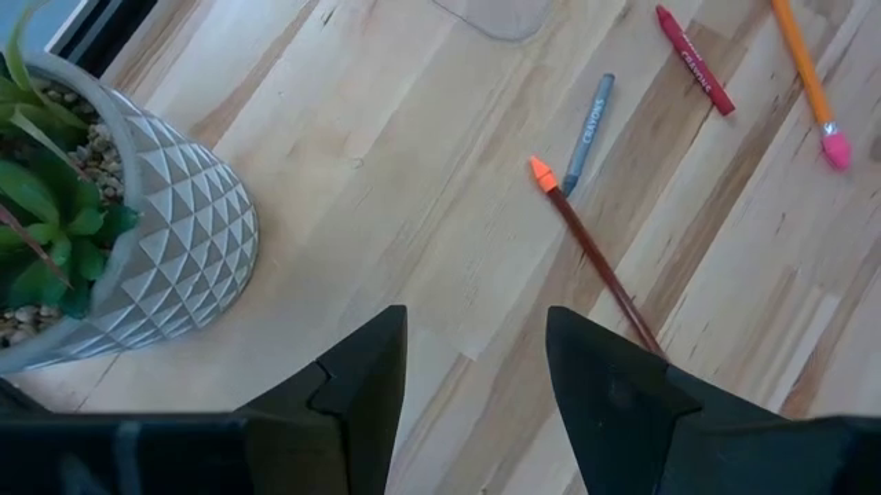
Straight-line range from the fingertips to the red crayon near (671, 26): 11.6 in.
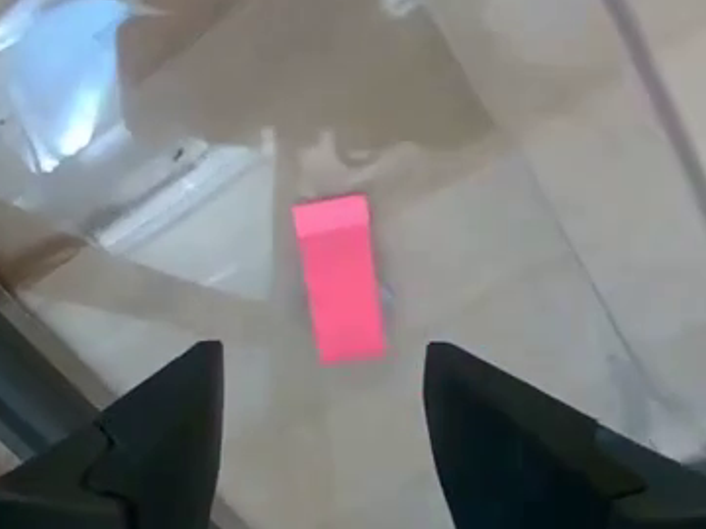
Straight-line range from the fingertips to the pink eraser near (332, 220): 3.5 in.
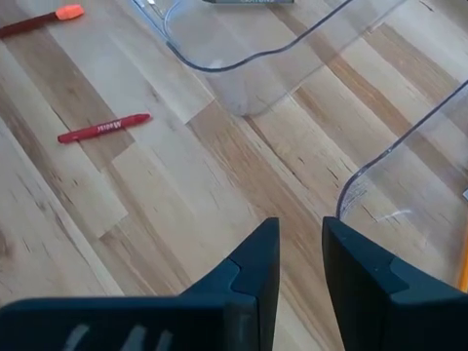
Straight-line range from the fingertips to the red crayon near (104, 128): 10.3 in.
